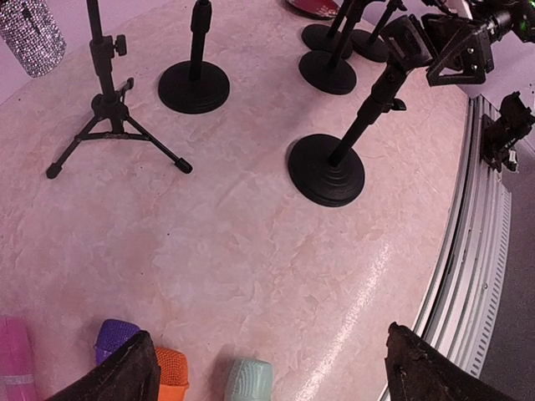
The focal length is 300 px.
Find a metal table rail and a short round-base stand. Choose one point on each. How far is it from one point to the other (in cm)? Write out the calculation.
Metal table rail: pixel (490, 217), depth ~ 46.1 cm
Short round-base stand: pixel (328, 168), depth ~ 39.2 cm
Gap across the image ~ 35.9 cm
Depth gap = 46.1 - 39.2 = 6.9 cm
Straight-line distance = sqrt(gap across the image**2 + depth gap**2) = sqrt(35.9**2 + 6.9**2) = 36.6 cm
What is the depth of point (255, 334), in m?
0.294
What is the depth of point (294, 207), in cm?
37.2
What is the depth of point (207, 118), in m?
0.403
